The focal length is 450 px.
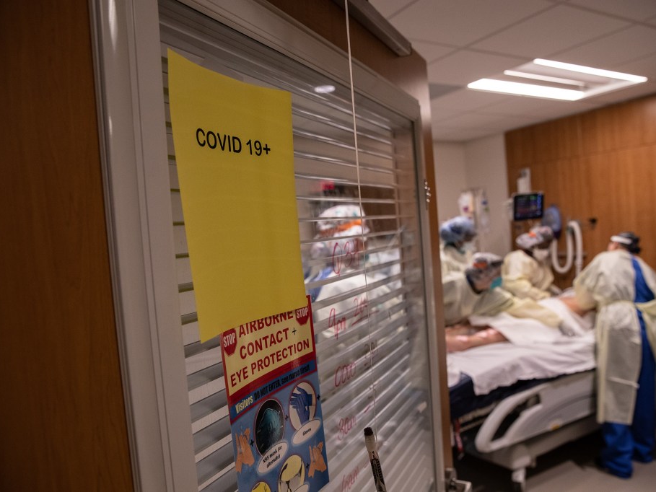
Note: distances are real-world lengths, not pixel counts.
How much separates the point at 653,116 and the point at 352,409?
171 inches

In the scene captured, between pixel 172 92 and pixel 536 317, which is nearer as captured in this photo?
pixel 172 92

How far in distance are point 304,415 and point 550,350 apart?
264 centimetres

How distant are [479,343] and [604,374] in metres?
0.87

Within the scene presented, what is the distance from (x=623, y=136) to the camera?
4.14 metres

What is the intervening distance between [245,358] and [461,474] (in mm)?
3155

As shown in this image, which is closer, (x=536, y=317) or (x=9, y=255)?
(x=9, y=255)

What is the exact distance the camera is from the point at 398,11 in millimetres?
2156

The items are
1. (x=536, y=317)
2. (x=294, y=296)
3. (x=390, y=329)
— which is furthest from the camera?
(x=536, y=317)

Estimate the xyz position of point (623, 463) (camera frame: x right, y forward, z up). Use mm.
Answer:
(1984, 2991, -1459)

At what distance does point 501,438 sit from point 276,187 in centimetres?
260

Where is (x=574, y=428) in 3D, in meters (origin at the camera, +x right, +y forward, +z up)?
(1.73, 3.14, -1.29)

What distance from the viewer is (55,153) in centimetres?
50

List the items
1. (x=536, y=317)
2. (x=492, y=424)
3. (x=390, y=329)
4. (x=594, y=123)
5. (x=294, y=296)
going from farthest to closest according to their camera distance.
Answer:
(x=594, y=123), (x=536, y=317), (x=492, y=424), (x=390, y=329), (x=294, y=296)

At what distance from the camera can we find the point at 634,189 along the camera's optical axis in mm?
4102

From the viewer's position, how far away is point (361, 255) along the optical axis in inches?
40.8

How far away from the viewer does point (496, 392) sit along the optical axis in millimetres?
2675

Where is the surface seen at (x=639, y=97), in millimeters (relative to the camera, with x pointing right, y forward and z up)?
(2782, 3986, 1333)

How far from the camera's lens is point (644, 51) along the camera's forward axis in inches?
113

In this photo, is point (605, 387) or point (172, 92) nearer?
point (172, 92)

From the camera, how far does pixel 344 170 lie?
997mm

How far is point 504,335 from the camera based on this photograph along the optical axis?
3103 millimetres

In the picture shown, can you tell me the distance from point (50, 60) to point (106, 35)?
2.9 inches
